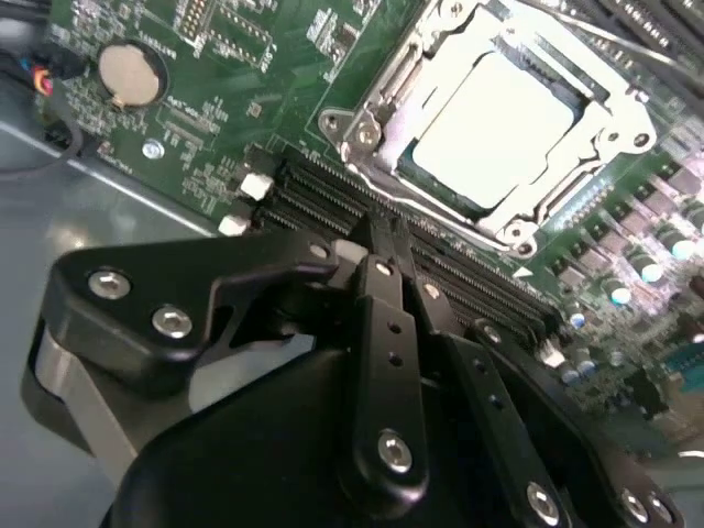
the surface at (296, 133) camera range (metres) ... 0.159
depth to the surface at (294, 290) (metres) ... 0.105
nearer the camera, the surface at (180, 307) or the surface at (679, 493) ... surface at (180, 307)
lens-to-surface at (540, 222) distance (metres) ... 0.168
